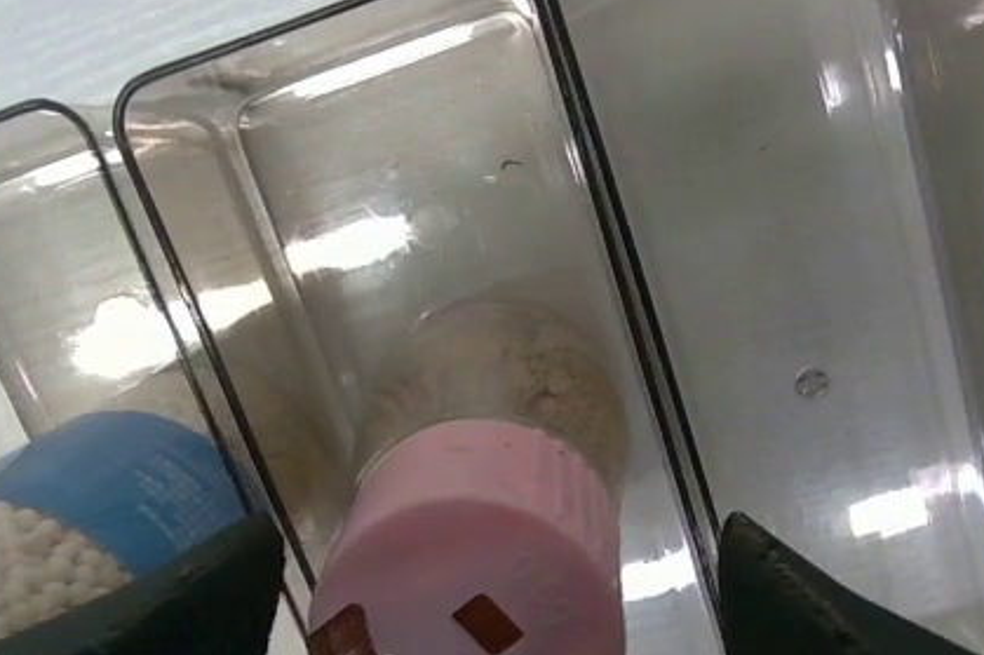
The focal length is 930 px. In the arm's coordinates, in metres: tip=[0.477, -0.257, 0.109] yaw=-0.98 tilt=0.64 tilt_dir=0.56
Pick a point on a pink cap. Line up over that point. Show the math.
Pink cap: at (466, 642)
Where the gripper would land: (493, 524)
Gap right in the picture ≈ -0.004 m
Gap up in the picture ≈ -0.011 m
Picture right, in the arm's axes = (cos(yaw), sin(yaw)) = (cos(-0.98), sin(-0.98)) = (0.557, -0.830)
Picture up, in the arm's axes = (-sin(yaw), cos(yaw)) = (0.830, 0.557)
Move = gap right × picture right + gap up × picture up = -0.004 × (0.557, -0.830) + (-0.011) × (0.830, 0.557) = (-0.011, -0.003) m
Target = tip + move = (0.477, -0.257) + (-0.011, -0.003) = (0.466, -0.260) m
Distance to move = √((-0.011)² + (-0.003)²) = 0.011 m
Already lined up (within 0.02 m)? 0.011 < 0.02, so yes
